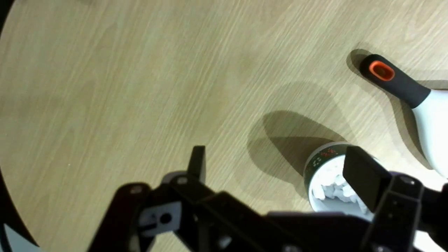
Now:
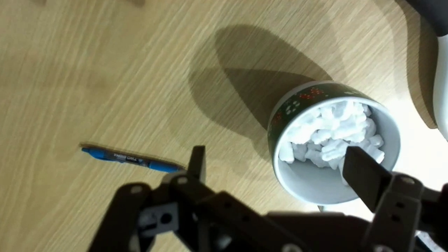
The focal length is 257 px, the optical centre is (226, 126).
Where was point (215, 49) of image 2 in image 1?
[263, 126]
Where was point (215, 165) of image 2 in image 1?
[268, 204]
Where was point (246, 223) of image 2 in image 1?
on the gripper
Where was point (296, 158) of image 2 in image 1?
[326, 196]
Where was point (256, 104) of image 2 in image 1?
[293, 159]
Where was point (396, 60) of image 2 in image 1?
[388, 123]
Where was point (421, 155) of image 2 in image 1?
hidden
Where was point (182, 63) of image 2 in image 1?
[242, 136]
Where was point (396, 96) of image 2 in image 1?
[395, 147]
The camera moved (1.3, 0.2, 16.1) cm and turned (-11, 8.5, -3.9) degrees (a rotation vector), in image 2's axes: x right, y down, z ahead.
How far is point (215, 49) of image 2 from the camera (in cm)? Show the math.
In image 1: (263, 126)
Lens distortion: small
With the camera's turn undone = (263, 126) rotated by (11, -8.5, 3.9) degrees = (226, 78)
Disparity in y = 78 - 49 = 29 px
Pixels from centre = 78 - 126 = -48 px
Depth = (focal length × move down - pixels from centre × move ahead) / disparity = (257 × 0.2 - (-48) × 16.1) / 29 = (51.4 - (-772.8)) / 29 = 824.2 / 29 = 28.4 cm
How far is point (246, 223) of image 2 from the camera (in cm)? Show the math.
In image 1: it moves with the camera, so can't triangulate
Estimated depth ≈ 8.3 cm
